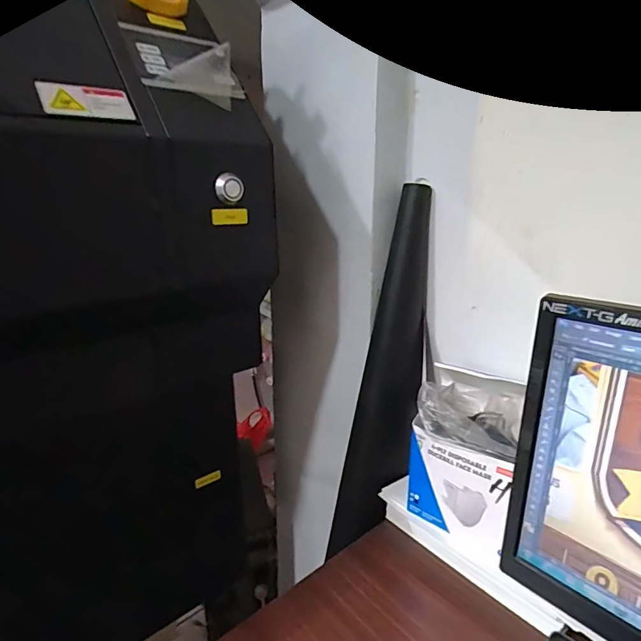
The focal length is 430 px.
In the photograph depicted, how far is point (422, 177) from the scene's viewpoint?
549mm

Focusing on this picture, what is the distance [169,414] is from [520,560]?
0.413m

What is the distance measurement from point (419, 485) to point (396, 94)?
1.557 feet

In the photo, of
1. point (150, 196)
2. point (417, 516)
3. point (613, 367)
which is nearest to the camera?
point (613, 367)

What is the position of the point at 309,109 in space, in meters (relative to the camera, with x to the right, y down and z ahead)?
(-0.016, -0.293, 0.600)

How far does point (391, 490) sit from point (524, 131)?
1.514 ft

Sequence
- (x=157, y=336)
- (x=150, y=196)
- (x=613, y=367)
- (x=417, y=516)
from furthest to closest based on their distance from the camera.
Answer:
(x=417, y=516), (x=157, y=336), (x=150, y=196), (x=613, y=367)

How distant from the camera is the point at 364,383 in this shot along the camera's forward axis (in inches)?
23.48

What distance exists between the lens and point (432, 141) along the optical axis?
52.3cm

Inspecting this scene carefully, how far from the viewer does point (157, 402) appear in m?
0.510

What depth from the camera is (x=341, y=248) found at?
1.999 ft

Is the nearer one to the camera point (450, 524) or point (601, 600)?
point (601, 600)

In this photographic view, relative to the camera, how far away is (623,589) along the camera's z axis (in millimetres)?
342

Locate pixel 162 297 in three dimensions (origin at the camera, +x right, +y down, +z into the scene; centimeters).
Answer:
(-16.6, -2.4, 45.5)

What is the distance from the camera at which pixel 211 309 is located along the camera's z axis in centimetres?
55.3

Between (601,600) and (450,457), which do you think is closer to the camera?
(601,600)

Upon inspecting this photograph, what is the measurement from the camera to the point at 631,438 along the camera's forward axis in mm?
323

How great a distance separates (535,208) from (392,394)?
28.2 cm

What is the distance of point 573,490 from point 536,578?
11.0cm

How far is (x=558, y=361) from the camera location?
354 mm

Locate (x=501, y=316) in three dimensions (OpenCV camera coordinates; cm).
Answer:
(21.4, -0.4, 50.8)

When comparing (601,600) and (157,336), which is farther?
(157,336)

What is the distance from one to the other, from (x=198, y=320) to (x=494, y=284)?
0.358 meters
